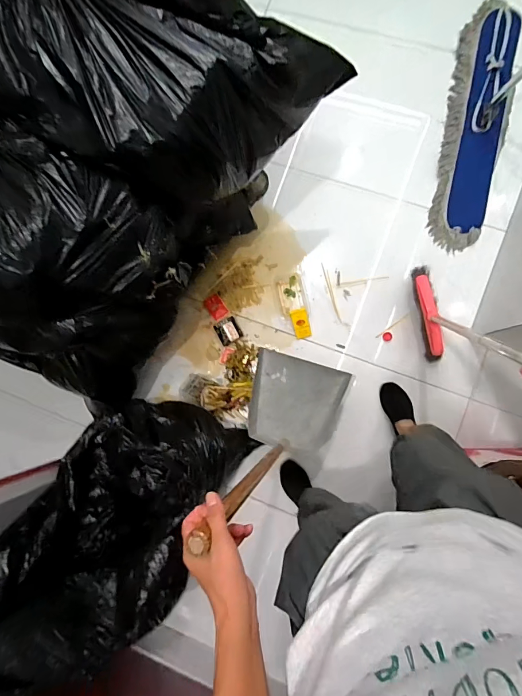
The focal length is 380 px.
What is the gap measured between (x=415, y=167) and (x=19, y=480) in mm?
2429

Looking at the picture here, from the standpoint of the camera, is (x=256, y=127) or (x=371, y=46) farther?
(x=371, y=46)

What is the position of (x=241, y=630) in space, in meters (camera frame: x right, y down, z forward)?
(-0.020, 0.285, 0.378)

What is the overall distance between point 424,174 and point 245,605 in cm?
238.8

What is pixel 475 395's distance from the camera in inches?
52.39

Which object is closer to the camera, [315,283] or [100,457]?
[100,457]

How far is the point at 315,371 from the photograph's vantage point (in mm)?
1193

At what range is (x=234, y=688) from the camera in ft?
1.168

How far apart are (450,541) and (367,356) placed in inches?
40.25

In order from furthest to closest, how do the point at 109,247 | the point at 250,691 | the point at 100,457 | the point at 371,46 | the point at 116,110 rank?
the point at 371,46, the point at 100,457, the point at 109,247, the point at 116,110, the point at 250,691

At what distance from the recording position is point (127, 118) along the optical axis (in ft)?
2.344

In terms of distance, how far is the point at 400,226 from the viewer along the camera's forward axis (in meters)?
1.424

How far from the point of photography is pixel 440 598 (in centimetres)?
31.8

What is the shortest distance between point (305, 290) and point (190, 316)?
17.76 inches

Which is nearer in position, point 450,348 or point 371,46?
point 450,348

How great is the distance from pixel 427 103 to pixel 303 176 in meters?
1.078

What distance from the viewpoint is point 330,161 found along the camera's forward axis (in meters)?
2.354

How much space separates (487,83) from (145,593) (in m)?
1.978

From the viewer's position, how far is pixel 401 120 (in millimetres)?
2132

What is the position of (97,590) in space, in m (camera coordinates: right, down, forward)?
(-0.403, 0.600, 0.929)

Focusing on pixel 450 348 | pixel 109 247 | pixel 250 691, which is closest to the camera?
pixel 250 691

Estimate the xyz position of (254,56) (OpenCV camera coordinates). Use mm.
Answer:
(-12, -567, 731)

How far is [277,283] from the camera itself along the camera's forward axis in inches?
56.28
